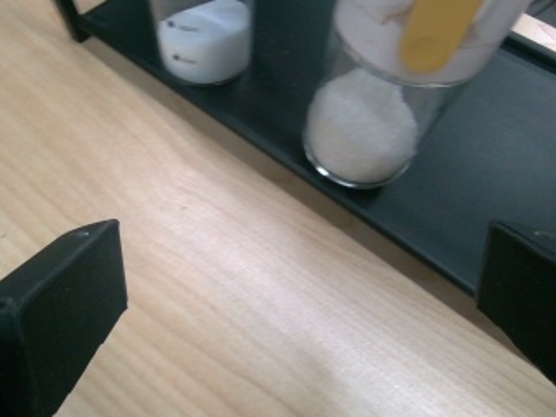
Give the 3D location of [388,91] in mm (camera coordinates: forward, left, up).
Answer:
(138, -40, 43)

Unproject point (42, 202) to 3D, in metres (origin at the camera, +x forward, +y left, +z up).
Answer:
(0.200, 0.127, 0.003)

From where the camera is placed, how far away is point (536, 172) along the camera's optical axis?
0.222 metres

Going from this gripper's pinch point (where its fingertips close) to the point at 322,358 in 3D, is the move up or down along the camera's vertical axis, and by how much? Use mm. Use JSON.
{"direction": "down", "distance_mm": 64}

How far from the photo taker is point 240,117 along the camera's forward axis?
0.728 ft

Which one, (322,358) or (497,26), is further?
(322,358)

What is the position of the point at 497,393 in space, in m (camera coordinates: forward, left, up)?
(0.177, -0.102, -0.086)

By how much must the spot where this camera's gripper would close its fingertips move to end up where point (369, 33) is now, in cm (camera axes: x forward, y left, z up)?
(0.8, -2.3, 6.2)

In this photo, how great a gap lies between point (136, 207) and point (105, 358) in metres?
0.077

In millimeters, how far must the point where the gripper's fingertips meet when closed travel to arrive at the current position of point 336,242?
96

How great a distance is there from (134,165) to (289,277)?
108 mm

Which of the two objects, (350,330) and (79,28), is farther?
(79,28)

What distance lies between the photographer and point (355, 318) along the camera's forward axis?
0.612 feet

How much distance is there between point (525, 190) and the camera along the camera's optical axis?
0.707 ft

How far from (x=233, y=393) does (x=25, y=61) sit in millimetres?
245

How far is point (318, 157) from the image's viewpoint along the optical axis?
19.2 cm

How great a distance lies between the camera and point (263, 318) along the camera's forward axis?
0.183 meters

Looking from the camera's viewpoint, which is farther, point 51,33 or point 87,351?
point 51,33

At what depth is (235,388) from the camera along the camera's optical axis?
0.168 metres

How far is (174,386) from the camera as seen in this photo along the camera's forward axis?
0.546 ft

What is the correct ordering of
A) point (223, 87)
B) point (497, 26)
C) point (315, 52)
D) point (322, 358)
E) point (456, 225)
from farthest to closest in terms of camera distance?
point (315, 52) → point (223, 87) → point (456, 225) → point (322, 358) → point (497, 26)

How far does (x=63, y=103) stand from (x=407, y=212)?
0.215 m

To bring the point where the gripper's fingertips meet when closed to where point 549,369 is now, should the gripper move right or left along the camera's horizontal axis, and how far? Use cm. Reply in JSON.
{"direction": "right", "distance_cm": 4.7}

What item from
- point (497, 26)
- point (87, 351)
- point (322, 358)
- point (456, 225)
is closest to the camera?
point (87, 351)

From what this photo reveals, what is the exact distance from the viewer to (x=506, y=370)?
18.1 cm

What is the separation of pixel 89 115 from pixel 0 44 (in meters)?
0.092
